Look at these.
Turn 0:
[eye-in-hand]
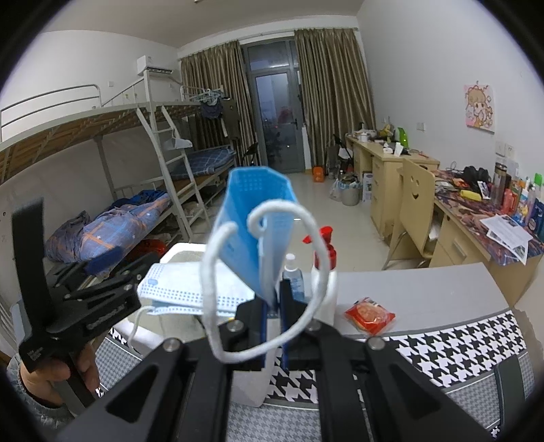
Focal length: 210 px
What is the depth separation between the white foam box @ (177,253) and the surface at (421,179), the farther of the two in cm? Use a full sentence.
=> The depth of the surface at (421,179) exceeds that of the white foam box @ (177,253) by 49.6 cm.
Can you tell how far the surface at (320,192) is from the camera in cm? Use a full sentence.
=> The z-distance from the camera to the surface at (320,192) is 283.6 cm.
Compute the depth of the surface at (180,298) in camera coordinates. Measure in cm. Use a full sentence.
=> From the viewpoint of this photo, the surface at (180,298) is 12.3 cm away.
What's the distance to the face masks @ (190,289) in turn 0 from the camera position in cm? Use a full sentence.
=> Seen from the camera, the face masks @ (190,289) in turn 0 lies at a depth of 12.8 cm.
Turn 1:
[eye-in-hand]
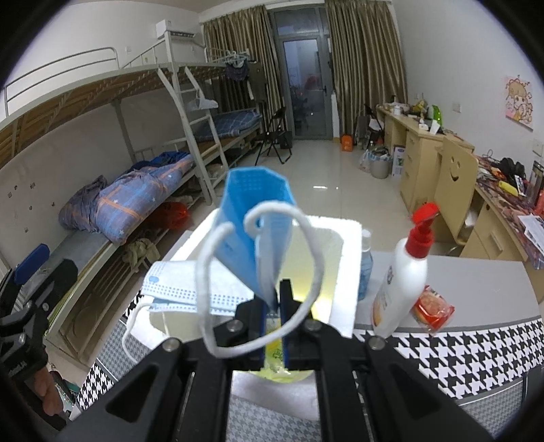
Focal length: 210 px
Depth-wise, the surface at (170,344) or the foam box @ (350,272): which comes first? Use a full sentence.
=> Of the surface at (170,344) and the foam box @ (350,272), the one in front from the camera's view is the surface at (170,344).
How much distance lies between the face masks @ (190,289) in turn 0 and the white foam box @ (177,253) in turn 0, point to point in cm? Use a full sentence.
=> Going straight from the face masks @ (190,289) in turn 0 to the white foam box @ (177,253) in turn 0 covers 19.1 cm.
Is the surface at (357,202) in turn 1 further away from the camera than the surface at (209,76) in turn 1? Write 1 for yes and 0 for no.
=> 0
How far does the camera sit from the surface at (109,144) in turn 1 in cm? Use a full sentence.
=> The scene depth at the surface at (109,144) in turn 1 is 161.1 cm.
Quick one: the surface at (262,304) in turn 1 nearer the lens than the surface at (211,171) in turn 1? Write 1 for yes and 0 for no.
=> 1
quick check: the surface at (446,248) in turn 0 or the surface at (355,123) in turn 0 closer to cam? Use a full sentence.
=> The nearer to the camera, of the surface at (446,248) in turn 0 and the surface at (355,123) in turn 0, is the surface at (446,248) in turn 0.
